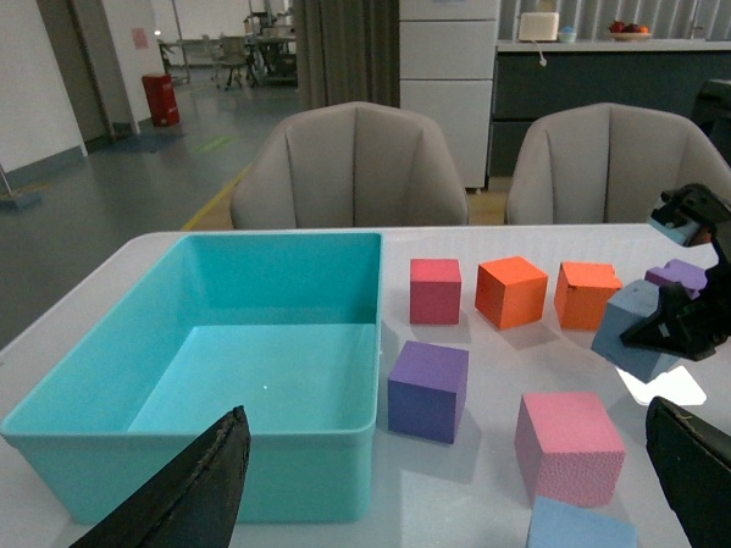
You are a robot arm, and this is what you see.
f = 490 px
Operator: does the held block at (615, 324) fall within 0.2 meters of gripper tips
Robot: No.
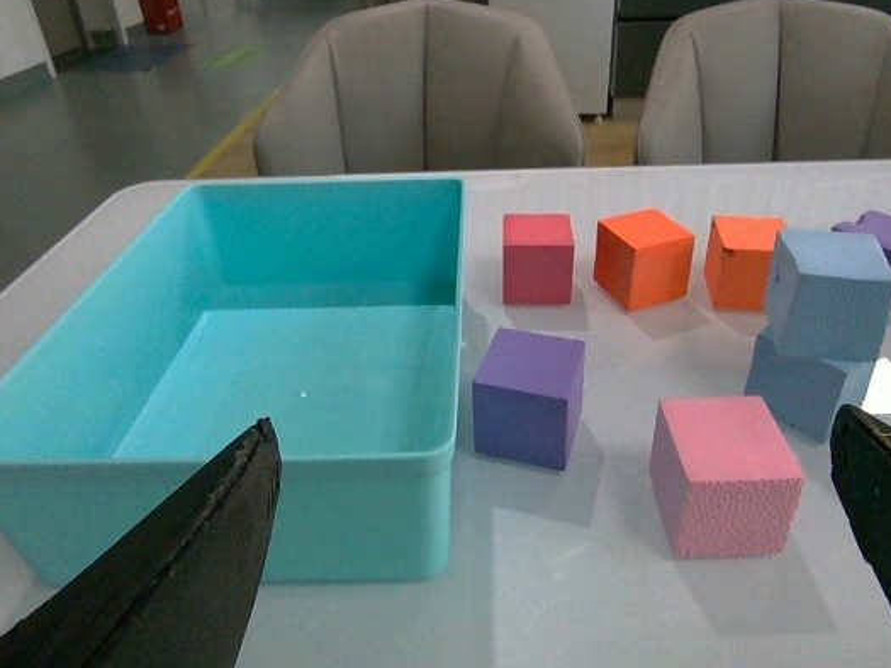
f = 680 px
Operator: does the turquoise bin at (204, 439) fall within 0.25 meters of gripper tips
Robot: No.
